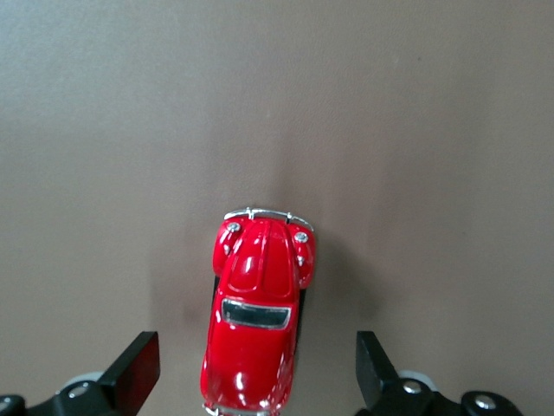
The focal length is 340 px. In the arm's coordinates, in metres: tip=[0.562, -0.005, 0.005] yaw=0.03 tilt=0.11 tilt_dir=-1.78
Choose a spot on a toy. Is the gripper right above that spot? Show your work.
Toy: at (255, 321)
Spot straight below the gripper: (258, 338)
Error right in the picture ≈ 0.002 m
Error up in the picture ≈ 0.023 m
Picture right, in the arm's axes = (cos(yaw), sin(yaw)) = (cos(0.03), sin(0.03)) = (1.000, 0.030)
Picture up, in the arm's axes = (-sin(yaw), cos(yaw)) = (-0.030, 1.000)
Move = error right × picture right + error up × picture up = 0.002 × (1.000, 0.030) + 0.023 × (-0.030, 1.000) = (0.001, 0.023) m
New position = tip + move = (0.562, -0.005) + (0.001, 0.023) = (0.563, 0.018) m
Length of the move = √(0.001² + 0.023²) = 0.023 m
Lined up (within 0.02 m)? 0.023 ≥ 0.02, so no
